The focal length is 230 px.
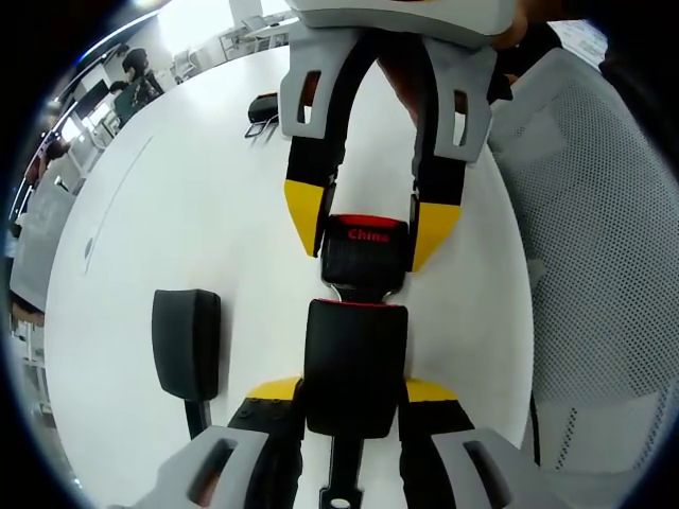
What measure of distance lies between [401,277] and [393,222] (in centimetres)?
3.2

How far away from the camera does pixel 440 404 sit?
7.0 centimetres

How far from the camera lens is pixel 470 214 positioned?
0.16 metres

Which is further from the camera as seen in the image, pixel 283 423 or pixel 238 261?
pixel 238 261

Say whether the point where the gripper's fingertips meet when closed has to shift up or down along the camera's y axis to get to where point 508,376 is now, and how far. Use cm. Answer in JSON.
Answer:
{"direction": "down", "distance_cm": 2.0}

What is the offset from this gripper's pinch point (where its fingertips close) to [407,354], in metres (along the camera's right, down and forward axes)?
(0.033, -0.006, 0.012)

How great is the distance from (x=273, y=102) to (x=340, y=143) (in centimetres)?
16.8

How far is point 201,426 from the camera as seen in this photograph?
0.334 feet

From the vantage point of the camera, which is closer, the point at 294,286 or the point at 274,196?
the point at 294,286

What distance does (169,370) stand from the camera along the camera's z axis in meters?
0.10

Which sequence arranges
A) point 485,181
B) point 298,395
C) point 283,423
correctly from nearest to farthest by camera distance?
point 283,423, point 298,395, point 485,181

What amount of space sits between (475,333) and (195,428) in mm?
208

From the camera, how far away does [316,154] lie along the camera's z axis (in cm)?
9.7

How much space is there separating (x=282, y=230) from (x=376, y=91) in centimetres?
22.1

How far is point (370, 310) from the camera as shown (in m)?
0.10

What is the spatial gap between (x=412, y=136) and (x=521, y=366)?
0.22 meters

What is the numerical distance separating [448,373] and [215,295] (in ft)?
0.53

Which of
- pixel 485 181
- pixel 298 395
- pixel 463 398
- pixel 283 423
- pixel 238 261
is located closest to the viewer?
pixel 283 423

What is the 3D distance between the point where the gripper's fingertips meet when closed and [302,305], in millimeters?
52

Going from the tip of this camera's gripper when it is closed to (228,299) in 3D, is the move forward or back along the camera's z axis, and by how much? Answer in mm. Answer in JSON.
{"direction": "forward", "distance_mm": 24}

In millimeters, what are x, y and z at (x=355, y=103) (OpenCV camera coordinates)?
(9, -189, 207)

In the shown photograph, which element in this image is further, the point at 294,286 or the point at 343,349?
the point at 294,286

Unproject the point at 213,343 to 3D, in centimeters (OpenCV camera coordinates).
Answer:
(-8.8, 4.8, 12.2)

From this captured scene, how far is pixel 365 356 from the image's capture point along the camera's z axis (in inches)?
3.86

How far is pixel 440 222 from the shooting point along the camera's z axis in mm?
106

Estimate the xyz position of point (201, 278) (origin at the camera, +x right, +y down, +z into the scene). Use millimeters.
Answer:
(-112, 7, 144)

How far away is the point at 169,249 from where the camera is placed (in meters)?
0.15
